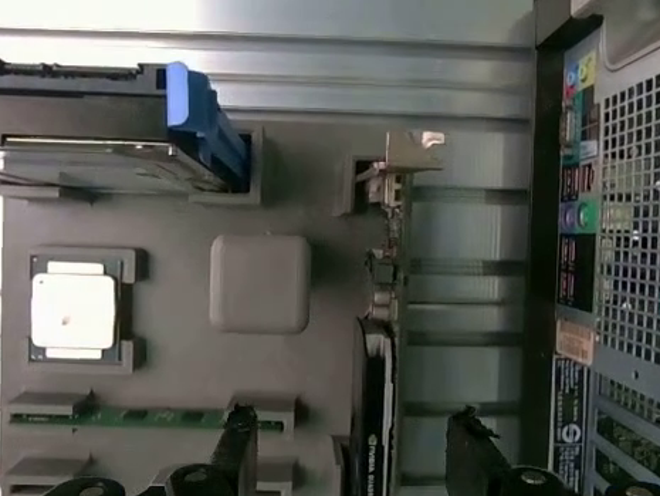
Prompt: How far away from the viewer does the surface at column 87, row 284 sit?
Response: 11.1 inches, roughly.

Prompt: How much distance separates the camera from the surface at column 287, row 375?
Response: Depth: 12.0 inches.

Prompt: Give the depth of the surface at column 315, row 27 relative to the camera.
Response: The depth is 12.1 inches.

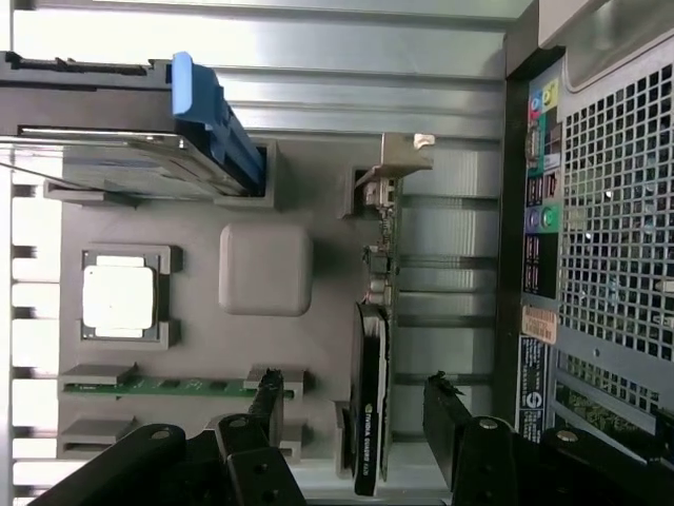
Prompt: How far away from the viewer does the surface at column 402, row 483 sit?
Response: 11.1 inches, roughly.

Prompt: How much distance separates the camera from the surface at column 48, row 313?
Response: Depth: 10.7 inches.

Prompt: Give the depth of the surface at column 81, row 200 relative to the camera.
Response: The depth is 9.1 inches.

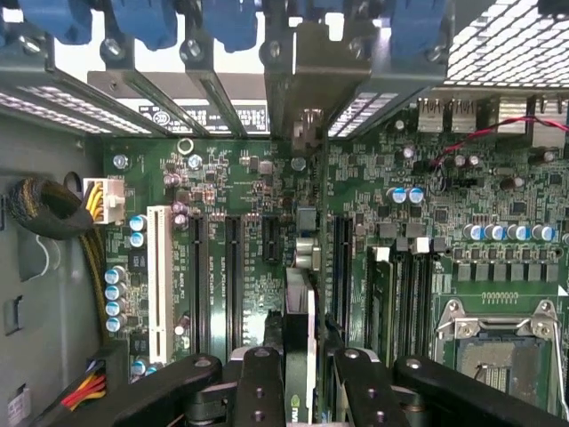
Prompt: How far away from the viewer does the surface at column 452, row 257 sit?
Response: 8.0 inches, roughly.

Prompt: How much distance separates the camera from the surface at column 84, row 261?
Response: Depth: 7.6 inches.

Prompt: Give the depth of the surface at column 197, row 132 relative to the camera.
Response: The depth is 7.2 inches.

